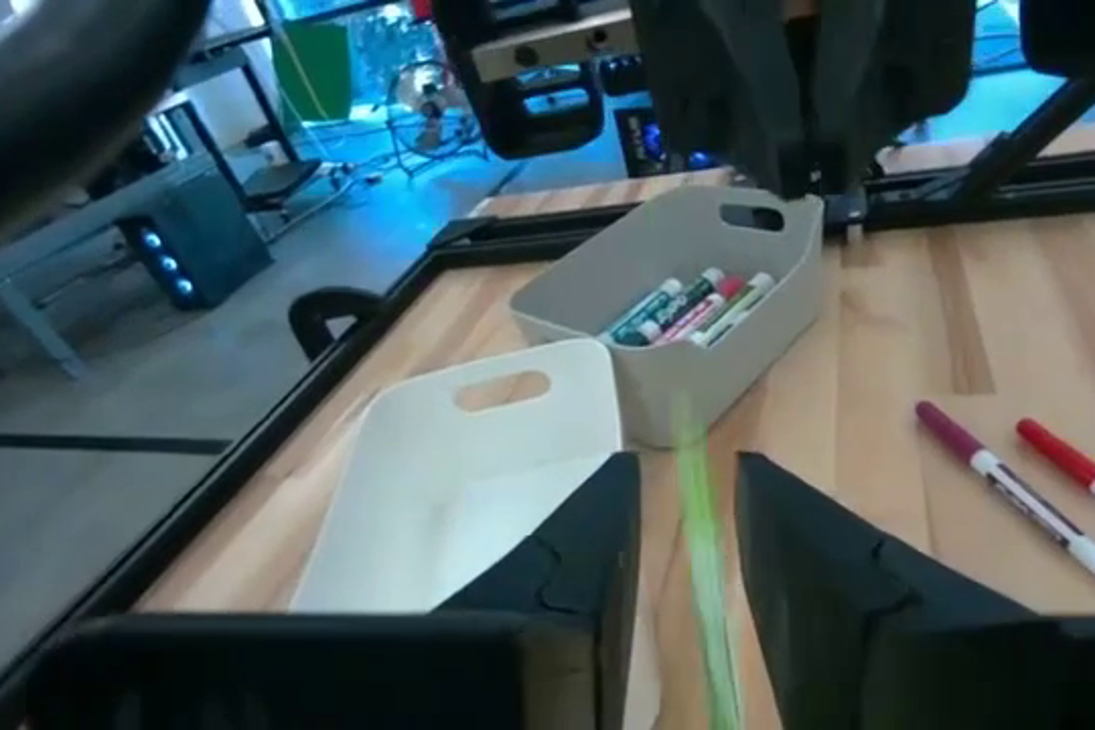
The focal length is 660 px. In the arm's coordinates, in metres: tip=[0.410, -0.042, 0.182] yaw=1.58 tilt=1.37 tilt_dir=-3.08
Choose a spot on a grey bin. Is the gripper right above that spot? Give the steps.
Grey bin: at (688, 305)
Going straight down, the gripper lands: below the image
Error right in the image ≈ -0.005 m
Error up in the image ≈ 0.366 m
Image right, in the arm's axes = (cos(yaw), sin(yaw)) = (cos(1.58), sin(1.58)) = (-0.009, 1.000)
Image up, in the arm's axes = (-sin(yaw), cos(yaw)) = (-1.000, -0.009)
Move = error right × image right + error up × image up = -0.005 × (-0.009, 1.000) + 0.366 × (-1.000, -0.009) = (-0.366, -0.008) m
Goal = tip + move = (0.410, -0.042) + (-0.366, -0.008) = (0.044, -0.050) m
Length of the move = √((-0.366)² + (-0.008)²) = 0.366 m
Lined up (within 0.02 m)? 0.366 ≥ 0.02, so no
